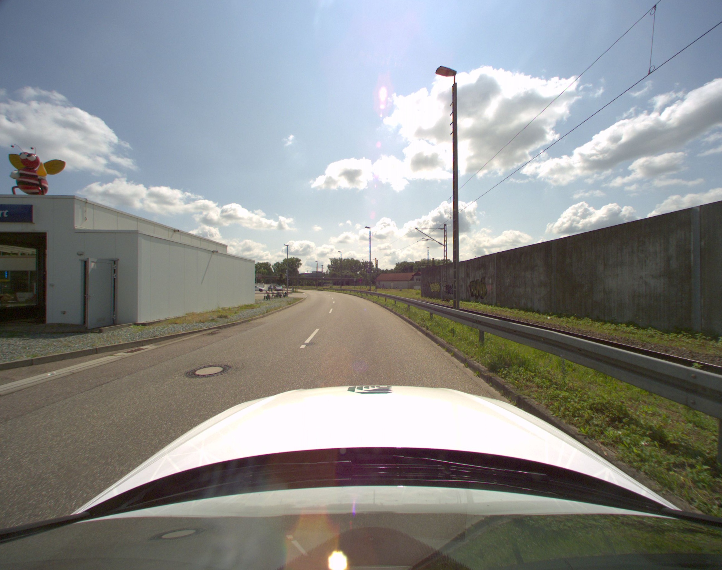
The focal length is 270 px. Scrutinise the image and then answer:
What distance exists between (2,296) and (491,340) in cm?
2072

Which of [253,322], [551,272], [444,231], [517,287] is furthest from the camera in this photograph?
[444,231]

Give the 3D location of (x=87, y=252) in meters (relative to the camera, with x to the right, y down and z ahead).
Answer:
(-9.70, -1.06, 9.40)

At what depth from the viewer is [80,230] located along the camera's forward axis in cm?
935

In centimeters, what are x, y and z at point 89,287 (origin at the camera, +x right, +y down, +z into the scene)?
(-1011, 14, 987)

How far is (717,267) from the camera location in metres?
8.01

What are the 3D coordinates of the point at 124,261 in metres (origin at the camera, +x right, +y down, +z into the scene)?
(-8.47, -0.77, 9.49)

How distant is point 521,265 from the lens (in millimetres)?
17356

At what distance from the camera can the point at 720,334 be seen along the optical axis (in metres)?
7.95

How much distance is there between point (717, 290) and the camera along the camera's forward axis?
801 centimetres

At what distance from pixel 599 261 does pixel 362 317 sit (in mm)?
10804

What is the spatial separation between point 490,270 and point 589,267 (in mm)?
9017

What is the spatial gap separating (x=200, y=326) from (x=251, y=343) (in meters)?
4.30

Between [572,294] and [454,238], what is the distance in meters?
7.39

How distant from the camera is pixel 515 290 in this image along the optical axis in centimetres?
1811

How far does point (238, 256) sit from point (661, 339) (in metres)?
20.2

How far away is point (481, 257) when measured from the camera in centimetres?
2310

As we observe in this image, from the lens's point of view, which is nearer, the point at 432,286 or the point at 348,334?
the point at 348,334

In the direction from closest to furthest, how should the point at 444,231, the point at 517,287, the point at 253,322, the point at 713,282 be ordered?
the point at 713,282
the point at 253,322
the point at 517,287
the point at 444,231

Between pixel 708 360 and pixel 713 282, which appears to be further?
pixel 713 282

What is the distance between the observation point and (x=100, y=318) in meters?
8.99

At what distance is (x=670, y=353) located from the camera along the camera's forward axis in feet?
20.0
